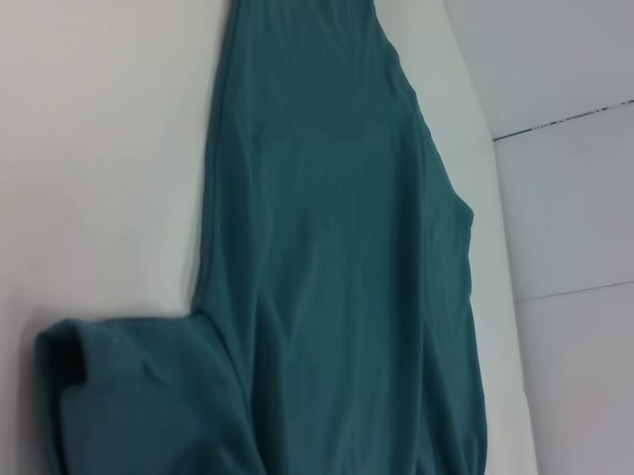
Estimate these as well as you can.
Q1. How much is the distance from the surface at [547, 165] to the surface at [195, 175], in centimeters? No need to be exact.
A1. 111cm

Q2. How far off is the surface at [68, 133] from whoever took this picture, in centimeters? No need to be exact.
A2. 20cm

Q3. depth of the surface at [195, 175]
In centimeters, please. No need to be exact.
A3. 26cm

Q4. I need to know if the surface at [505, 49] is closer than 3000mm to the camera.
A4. yes

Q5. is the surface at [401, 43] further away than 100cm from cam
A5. no

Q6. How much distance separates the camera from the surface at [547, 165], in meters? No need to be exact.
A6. 1.23m

